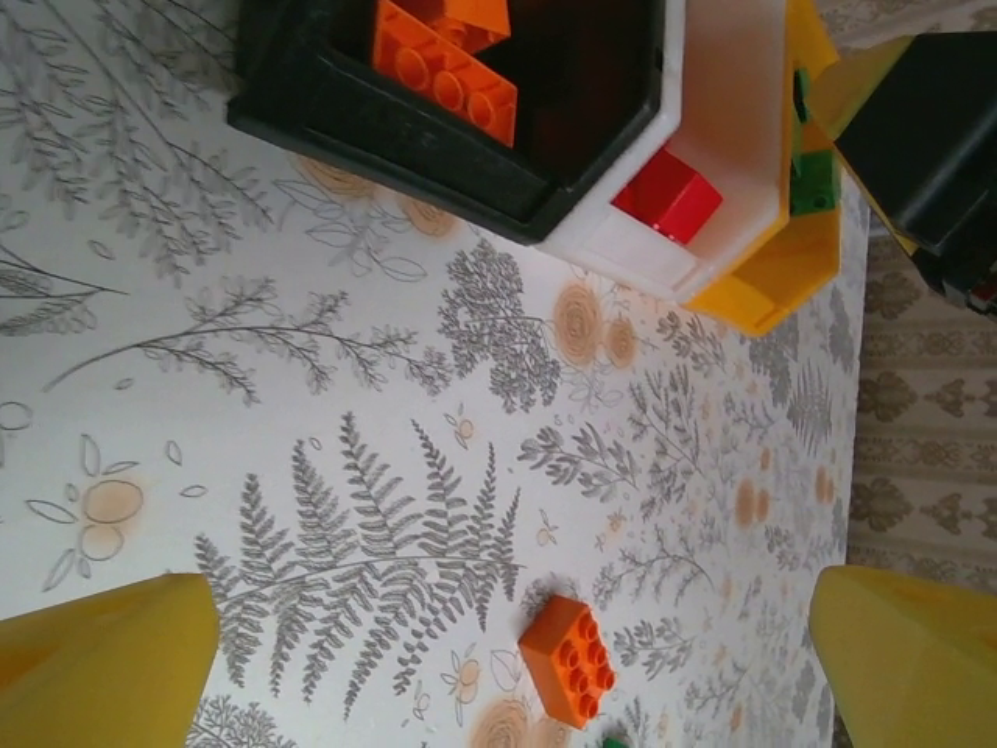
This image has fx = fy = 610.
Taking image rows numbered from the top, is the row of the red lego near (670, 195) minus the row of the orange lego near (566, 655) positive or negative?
negative
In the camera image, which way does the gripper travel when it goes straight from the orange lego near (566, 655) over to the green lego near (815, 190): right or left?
right
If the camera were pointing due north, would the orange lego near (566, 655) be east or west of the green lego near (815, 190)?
west
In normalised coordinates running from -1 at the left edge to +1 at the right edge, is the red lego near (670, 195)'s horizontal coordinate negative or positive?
positive
